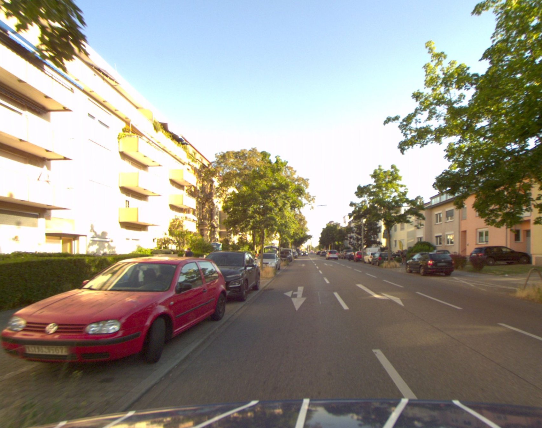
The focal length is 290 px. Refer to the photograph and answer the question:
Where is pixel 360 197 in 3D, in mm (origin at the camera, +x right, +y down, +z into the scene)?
(8063, -1442, 25599)

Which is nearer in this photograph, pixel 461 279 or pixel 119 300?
pixel 119 300

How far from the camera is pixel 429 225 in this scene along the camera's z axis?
40424 millimetres

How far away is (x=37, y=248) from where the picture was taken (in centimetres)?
1716

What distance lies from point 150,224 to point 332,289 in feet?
65.9

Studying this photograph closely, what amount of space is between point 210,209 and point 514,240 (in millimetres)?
37942

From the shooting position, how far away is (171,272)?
204 inches

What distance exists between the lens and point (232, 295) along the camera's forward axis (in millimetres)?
8271

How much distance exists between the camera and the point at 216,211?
48887mm

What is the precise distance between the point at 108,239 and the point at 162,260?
6369 mm

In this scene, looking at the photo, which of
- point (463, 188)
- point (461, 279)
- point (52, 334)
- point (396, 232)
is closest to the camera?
point (52, 334)

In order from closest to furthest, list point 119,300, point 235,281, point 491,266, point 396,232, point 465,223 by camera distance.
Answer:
1. point 119,300
2. point 235,281
3. point 491,266
4. point 465,223
5. point 396,232

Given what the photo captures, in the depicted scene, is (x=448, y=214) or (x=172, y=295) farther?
(x=448, y=214)

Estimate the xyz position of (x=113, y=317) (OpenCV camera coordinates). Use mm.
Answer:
(-2015, 1348, 3906)

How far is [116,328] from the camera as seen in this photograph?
362 cm

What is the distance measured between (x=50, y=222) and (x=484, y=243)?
117 ft

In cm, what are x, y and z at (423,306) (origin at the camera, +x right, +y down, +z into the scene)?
(442, 264, 766)

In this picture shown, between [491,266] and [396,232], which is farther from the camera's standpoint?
[396,232]

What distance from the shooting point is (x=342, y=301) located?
343 inches

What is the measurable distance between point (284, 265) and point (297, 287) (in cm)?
1764

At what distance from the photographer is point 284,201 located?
731 inches

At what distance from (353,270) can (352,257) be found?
2305cm

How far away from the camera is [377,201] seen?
78.0ft
